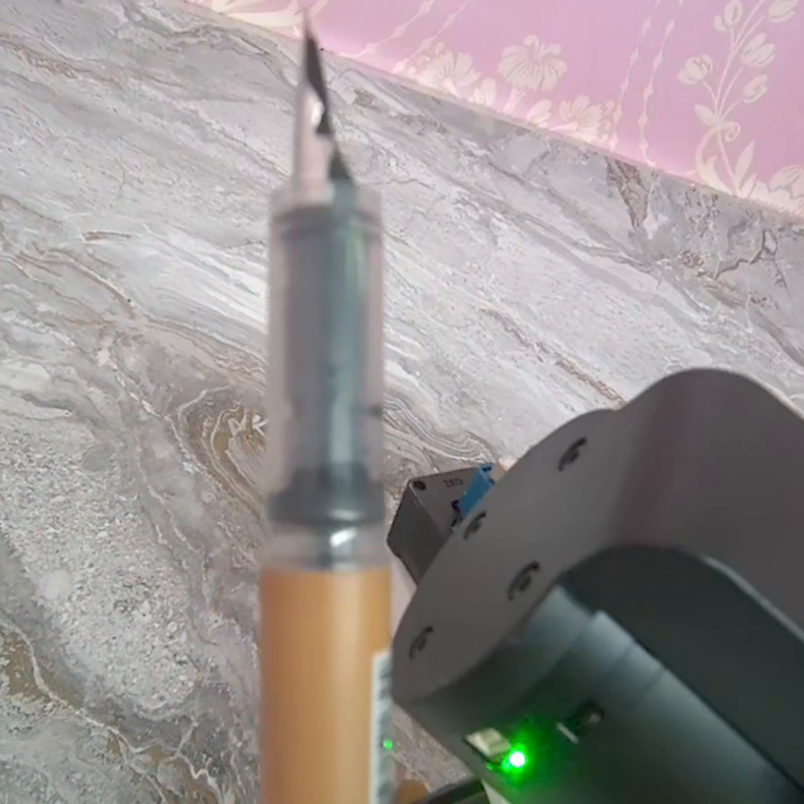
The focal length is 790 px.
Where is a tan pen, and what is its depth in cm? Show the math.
Location: (325, 570)
Edges: (261, 605), (388, 605)
Apparent size = 388 - 261 = 127 px
Physical size: about 1.1 cm
Depth = focal length * physical size / apparent size = 790 * 1.1 / 127 = 6.8 cm
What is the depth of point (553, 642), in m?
0.103
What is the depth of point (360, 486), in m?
0.069
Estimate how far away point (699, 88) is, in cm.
60.9
